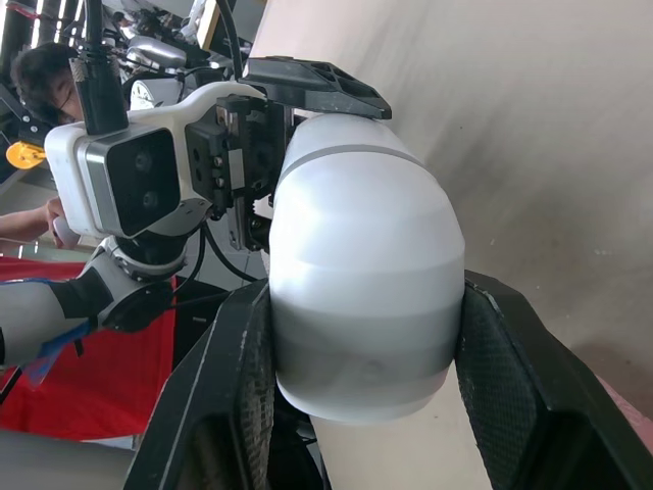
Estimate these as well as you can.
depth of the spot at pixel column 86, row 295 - 31.7 cm.
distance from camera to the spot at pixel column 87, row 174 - 15.2 cm.
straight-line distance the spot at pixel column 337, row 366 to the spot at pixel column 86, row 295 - 30.6 cm.
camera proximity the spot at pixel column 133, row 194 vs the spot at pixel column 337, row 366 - The spot at pixel column 337, row 366.
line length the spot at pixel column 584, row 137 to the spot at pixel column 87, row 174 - 18.4 cm.
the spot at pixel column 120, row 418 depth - 77.3 cm.
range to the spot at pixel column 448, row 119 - 20.6 cm.
